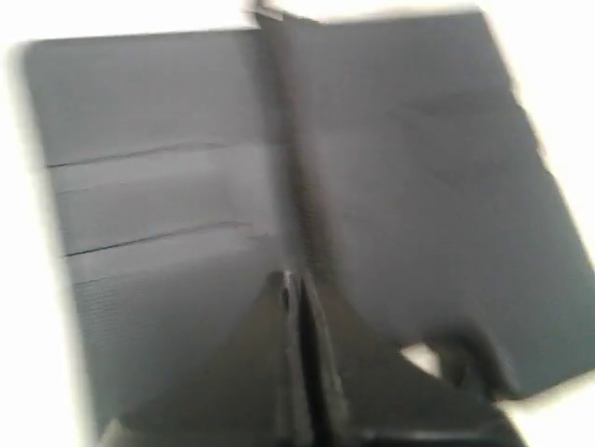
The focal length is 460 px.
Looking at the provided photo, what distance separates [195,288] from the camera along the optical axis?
0.671 ft

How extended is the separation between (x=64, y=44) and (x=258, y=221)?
12.2 cm

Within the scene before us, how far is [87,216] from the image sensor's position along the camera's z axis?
200 millimetres

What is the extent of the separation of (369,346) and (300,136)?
0.172 metres

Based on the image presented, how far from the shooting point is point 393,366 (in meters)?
0.073

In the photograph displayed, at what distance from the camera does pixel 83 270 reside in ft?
0.641

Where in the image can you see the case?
(167,140)

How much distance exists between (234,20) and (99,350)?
0.172 metres

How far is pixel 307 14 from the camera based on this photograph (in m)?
0.255

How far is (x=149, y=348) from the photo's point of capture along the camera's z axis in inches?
7.65

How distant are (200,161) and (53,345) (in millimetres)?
98

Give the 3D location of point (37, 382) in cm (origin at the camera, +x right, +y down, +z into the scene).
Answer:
(-10.1, 6.2, 18.4)

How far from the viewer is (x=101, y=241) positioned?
7.86 inches

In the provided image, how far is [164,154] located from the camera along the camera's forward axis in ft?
0.703

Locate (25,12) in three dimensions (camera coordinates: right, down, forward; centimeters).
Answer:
(-12.7, -9.8, 21.3)
